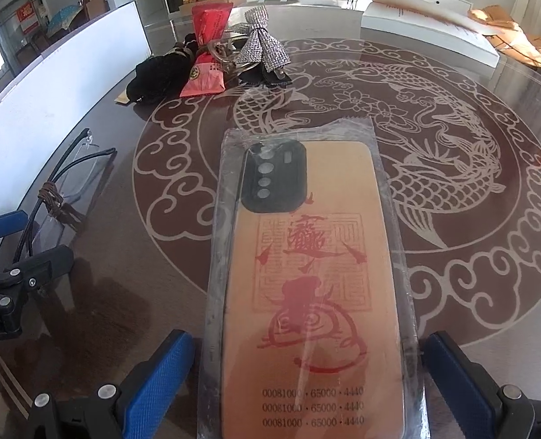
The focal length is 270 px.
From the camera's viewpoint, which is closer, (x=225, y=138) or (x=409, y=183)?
(x=409, y=183)

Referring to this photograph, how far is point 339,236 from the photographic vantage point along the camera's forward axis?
4.77 inches

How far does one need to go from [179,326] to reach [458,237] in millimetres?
153

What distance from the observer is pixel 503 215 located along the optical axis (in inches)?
5.00

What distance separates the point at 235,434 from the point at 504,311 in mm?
144

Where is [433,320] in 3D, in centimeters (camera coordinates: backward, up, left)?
(-10.4, -4.6, -7.5)

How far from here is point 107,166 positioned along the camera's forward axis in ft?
0.637

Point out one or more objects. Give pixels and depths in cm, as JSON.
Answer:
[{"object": "phone case", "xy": [312, 287], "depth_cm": 11.0}]

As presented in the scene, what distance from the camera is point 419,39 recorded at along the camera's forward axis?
11.16 inches

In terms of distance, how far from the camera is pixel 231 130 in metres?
0.190

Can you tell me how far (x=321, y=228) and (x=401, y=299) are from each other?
5.0 cm

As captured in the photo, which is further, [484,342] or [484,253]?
[484,253]

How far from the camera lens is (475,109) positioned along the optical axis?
0.188 m

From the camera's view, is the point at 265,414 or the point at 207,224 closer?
the point at 265,414

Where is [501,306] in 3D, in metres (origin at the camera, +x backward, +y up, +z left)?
(-0.099, -0.042, -0.120)

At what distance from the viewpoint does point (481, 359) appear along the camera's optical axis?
8.8 cm

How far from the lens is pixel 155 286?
132mm

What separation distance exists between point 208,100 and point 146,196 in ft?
0.346
